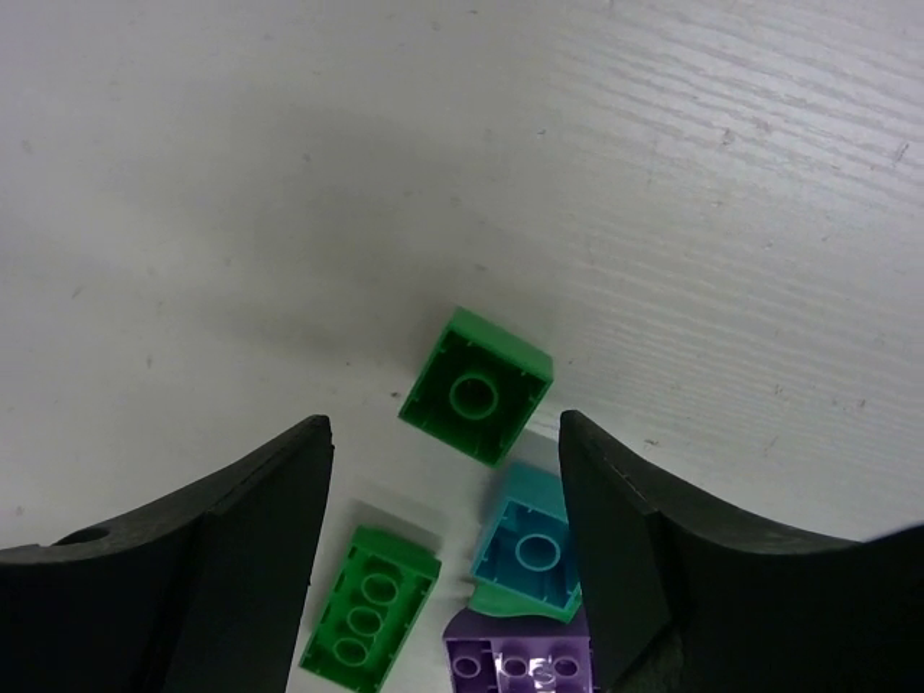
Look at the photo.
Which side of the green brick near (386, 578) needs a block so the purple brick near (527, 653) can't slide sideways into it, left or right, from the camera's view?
right
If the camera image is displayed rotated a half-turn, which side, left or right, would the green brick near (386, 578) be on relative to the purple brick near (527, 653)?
right
